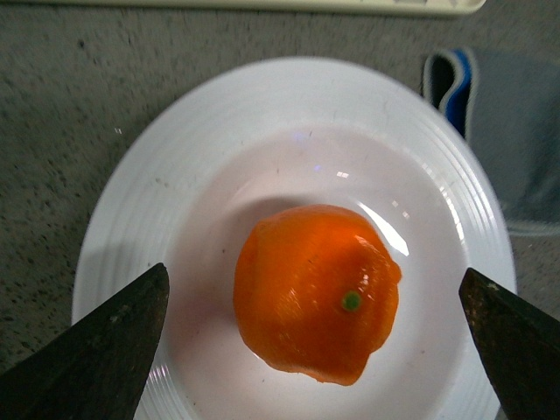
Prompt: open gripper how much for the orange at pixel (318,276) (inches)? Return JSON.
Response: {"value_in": 2.4}

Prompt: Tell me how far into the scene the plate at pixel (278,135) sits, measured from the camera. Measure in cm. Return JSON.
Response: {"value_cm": 16.5}

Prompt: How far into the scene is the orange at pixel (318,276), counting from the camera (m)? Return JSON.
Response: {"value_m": 0.122}

